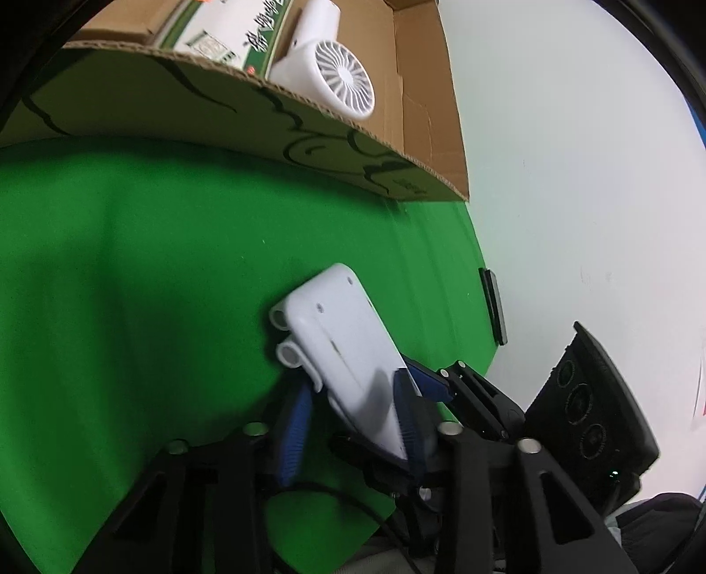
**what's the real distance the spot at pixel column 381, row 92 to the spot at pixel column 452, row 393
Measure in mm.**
290 millimetres

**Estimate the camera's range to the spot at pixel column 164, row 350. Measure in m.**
0.090 metres

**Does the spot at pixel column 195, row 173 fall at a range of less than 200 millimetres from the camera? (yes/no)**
yes

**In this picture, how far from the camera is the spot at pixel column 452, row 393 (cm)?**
18.5 centimetres

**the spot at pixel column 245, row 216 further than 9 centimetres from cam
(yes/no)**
yes

